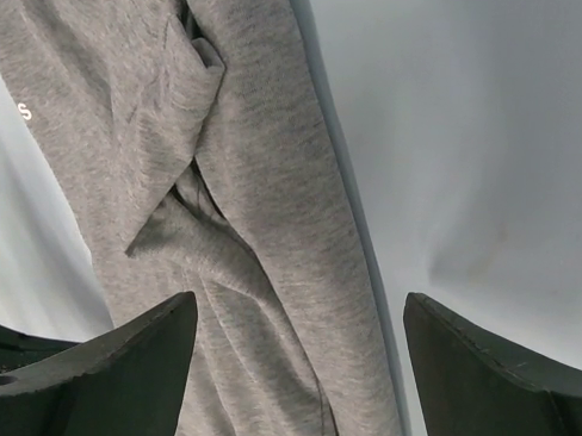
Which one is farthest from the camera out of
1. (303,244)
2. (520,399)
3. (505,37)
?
(303,244)

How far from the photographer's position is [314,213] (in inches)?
5.83

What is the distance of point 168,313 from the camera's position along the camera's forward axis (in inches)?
4.78

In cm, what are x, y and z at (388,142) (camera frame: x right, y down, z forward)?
(2.9, -2.2, 13.6)

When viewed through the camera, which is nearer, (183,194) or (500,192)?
(500,192)

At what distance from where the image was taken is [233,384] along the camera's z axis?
0.22 meters

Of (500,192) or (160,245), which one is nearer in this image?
(500,192)

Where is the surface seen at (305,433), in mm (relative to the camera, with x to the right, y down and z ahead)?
(7, 90, 190)

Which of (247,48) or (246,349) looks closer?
(247,48)

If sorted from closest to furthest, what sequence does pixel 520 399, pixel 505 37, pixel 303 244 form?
pixel 520 399, pixel 505 37, pixel 303 244

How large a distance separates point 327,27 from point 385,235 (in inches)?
2.58

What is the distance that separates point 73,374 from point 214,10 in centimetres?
9.9

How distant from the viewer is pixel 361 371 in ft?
0.53

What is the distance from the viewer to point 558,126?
0.349 ft

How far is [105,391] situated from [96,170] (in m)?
0.18

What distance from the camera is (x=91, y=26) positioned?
0.18 meters

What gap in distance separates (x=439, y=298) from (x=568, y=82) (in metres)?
0.07

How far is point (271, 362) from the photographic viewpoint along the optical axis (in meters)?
0.19

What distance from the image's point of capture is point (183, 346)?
0.13m

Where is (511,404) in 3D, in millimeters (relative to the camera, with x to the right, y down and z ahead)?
(37, 31, 75)

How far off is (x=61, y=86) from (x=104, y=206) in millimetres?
62

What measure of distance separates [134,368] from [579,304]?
0.365ft

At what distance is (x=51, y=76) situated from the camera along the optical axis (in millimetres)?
225
